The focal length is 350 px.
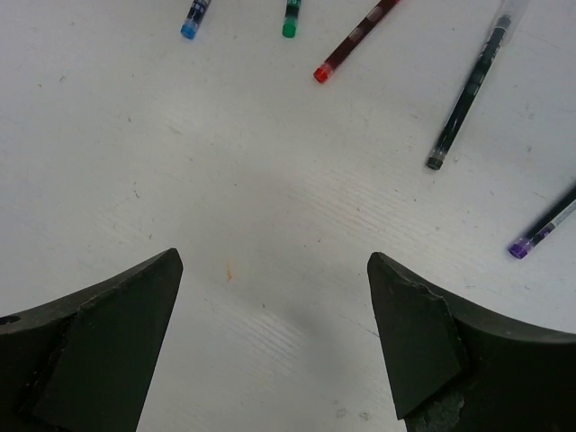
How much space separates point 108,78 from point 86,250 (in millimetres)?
131

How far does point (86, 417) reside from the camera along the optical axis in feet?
0.27

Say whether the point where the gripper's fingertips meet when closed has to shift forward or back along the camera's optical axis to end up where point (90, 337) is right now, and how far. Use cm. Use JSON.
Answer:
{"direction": "back", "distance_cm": 6.6}

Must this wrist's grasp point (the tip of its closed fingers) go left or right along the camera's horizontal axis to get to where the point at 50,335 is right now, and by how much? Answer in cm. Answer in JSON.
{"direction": "left", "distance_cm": 4.1}

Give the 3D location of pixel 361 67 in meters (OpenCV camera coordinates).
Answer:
(0.051, -0.108, 0.246)

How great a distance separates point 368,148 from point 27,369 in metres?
0.22

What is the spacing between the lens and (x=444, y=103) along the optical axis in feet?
0.78

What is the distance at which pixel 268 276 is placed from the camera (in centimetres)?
24.2

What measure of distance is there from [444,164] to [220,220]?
15.7cm

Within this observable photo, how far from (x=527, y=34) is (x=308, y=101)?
15.4 cm

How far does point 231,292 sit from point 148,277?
131 mm

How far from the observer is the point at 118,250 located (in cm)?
25.5

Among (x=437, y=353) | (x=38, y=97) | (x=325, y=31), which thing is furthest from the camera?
(x=38, y=97)

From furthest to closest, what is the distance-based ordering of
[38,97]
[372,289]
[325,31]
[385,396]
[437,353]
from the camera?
[38,97] → [325,31] → [385,396] → [372,289] → [437,353]

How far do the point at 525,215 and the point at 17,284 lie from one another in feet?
1.19

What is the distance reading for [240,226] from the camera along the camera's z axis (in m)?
0.25

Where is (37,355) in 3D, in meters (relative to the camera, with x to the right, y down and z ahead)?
(-0.047, 0.025, 0.066)

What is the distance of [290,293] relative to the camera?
0.786ft

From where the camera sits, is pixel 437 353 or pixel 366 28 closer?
pixel 437 353

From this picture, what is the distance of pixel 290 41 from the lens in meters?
0.25

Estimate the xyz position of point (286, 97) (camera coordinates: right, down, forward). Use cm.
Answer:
(-0.1, -8.8, 25.0)

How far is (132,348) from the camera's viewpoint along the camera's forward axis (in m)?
0.11

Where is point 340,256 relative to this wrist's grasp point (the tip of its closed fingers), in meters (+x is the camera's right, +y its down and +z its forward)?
(0.042, 0.007, 0.088)

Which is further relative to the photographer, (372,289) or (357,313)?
(357,313)

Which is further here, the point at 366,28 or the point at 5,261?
the point at 5,261

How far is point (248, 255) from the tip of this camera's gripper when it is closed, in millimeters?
98

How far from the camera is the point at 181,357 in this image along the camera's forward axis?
0.24m
